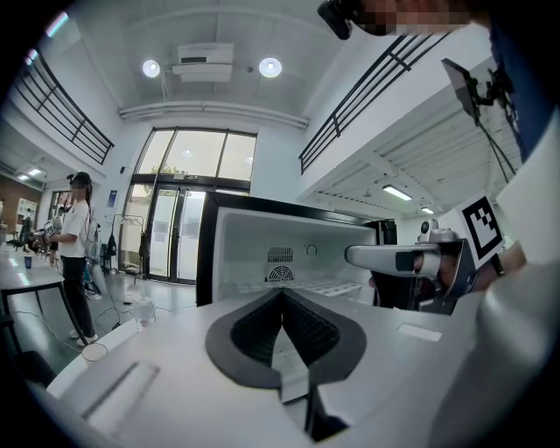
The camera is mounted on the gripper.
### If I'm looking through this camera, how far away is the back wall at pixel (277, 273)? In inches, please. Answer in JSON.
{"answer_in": 15.5}

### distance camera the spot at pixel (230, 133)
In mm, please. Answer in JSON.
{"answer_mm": 3341}

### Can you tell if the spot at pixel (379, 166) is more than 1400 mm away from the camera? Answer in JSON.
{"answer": true}

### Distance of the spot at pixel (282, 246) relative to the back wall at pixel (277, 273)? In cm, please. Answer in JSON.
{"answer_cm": 8.7}

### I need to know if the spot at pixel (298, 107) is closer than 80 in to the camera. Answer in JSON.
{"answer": false}

